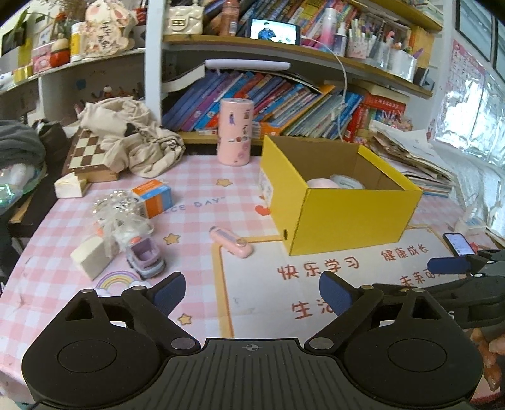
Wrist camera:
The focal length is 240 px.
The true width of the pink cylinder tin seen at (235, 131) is 8.6 cm.
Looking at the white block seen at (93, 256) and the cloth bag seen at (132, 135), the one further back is the cloth bag.
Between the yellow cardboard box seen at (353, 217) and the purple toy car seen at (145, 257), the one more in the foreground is the purple toy car.
